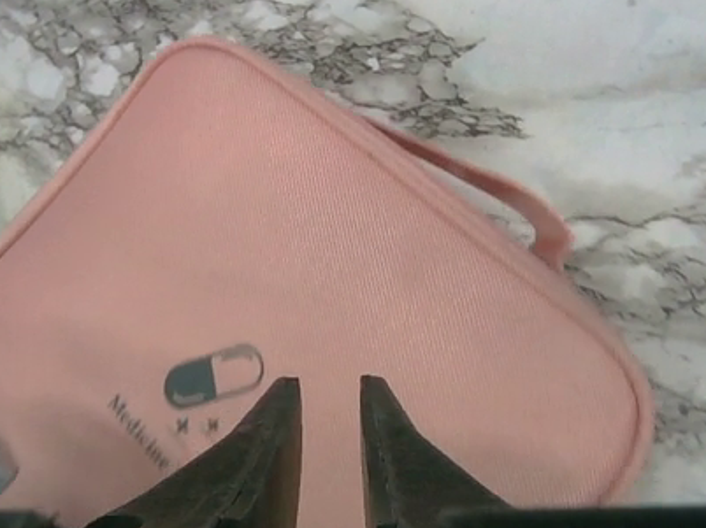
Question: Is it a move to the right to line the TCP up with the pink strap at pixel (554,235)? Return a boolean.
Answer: true

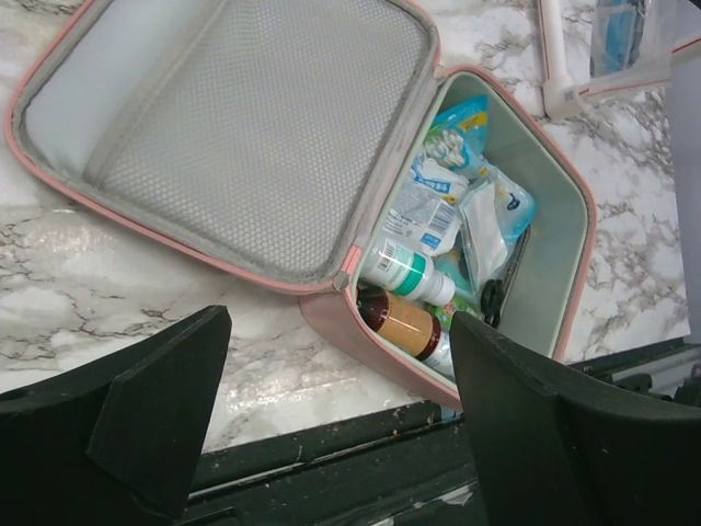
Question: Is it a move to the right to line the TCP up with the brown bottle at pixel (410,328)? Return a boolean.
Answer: true

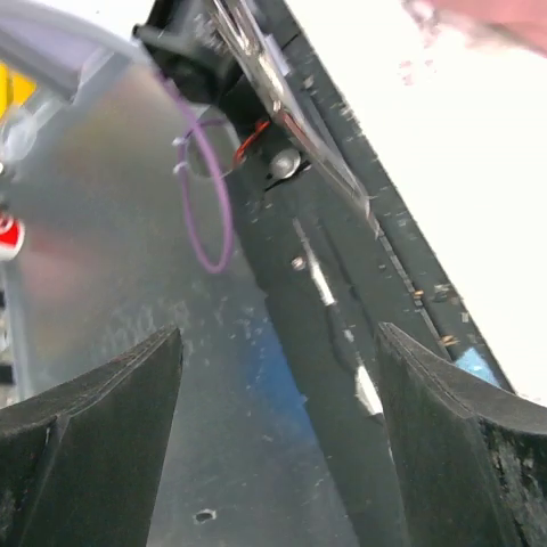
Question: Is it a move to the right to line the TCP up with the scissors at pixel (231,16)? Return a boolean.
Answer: false

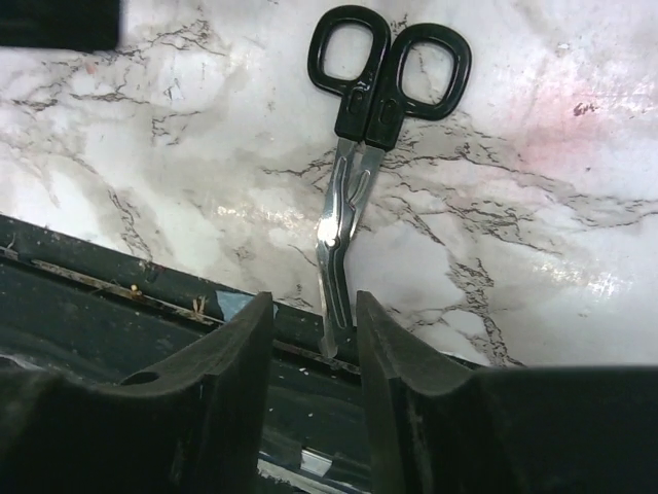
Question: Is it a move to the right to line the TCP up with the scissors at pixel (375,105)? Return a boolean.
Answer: true

